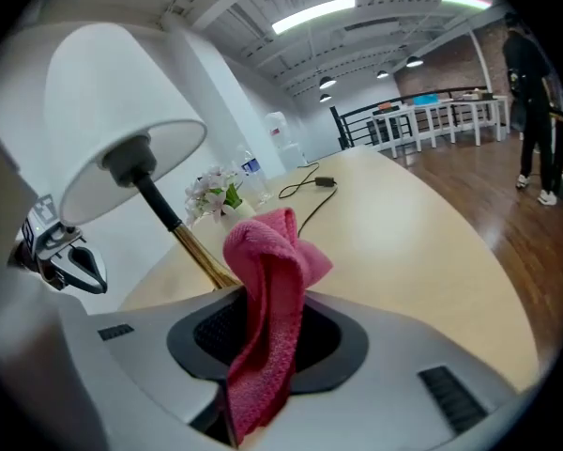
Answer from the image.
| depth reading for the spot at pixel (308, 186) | 470 millimeters |
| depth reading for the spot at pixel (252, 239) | 83 millimeters |
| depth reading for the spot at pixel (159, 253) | 579 millimeters |
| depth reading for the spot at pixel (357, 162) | 456 millimeters |
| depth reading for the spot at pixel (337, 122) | 3123 millimeters |
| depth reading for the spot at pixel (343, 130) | 3128 millimeters |
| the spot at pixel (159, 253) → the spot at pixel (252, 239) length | 797 millimeters |
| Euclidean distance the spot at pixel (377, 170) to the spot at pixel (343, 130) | 3898 millimeters |
